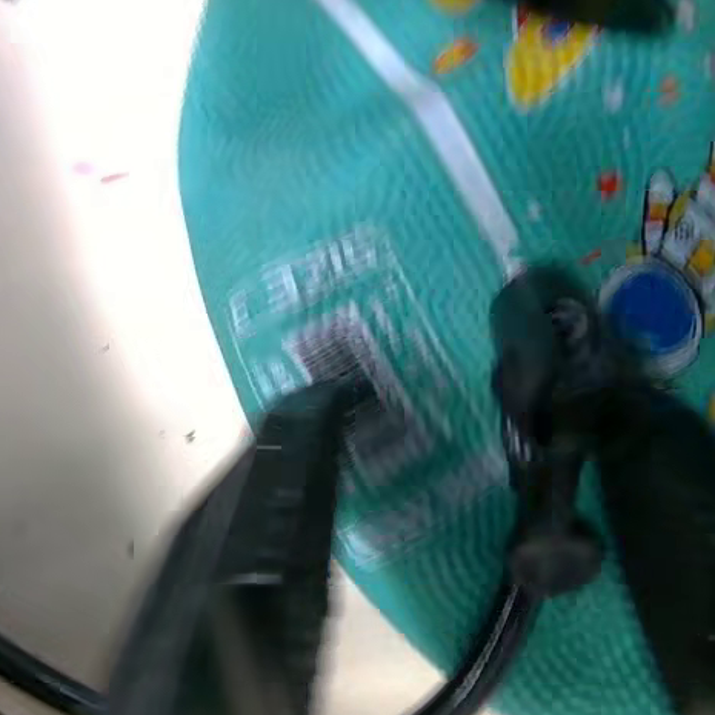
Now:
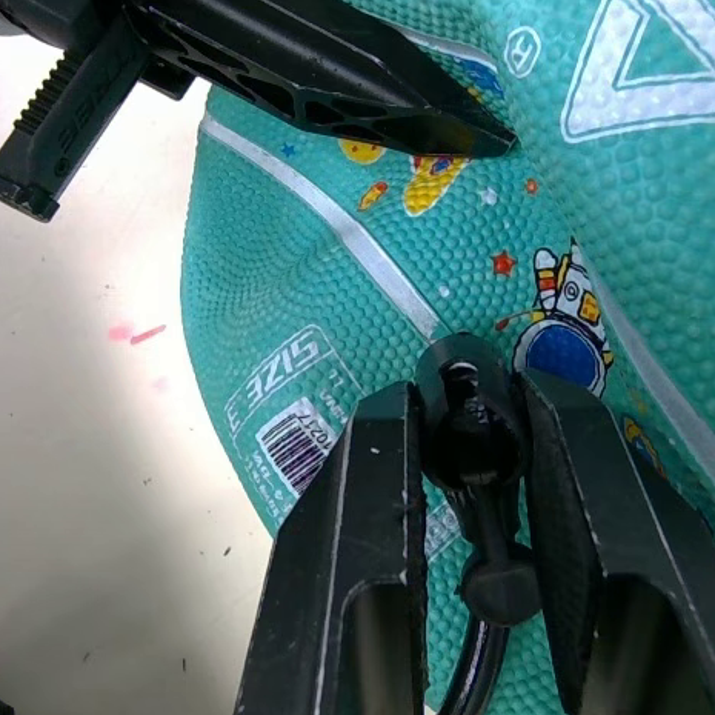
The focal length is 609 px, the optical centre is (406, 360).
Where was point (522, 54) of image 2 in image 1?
out of view
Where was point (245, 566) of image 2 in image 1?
[213, 456]
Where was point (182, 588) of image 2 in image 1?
[135, 470]
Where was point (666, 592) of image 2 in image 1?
on the gripper
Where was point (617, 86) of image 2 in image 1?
out of view
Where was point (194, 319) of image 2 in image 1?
[198, 174]
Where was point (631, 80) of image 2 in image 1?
out of view
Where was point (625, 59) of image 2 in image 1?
out of view
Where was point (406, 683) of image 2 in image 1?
on the gripper
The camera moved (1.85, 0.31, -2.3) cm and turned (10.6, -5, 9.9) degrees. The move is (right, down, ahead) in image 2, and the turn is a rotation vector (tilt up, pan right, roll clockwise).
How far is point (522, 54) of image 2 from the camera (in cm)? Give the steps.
Same point in image 1: out of view, so can't triangulate
Depth: about 8.8 cm
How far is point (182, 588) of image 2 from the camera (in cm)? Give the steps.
Same point in image 1: (135, 470)
Lens distortion: small
With the camera's turn undone = (135, 470) rotated by (-10.6, 5, -9.9) degrees = (216, 628)
Shift in y = 628 - 588 = 40 px
Pixels from centre = 628 - 360 = 268 px
Depth = (focal length * move down - pixels from centre * move ahead) / shift = (609 * 0.31 - 268 * (-2.3)) / 40 = (188.79 - (-616.4)) / 40 = 805.19 / 40 = 20.1 cm
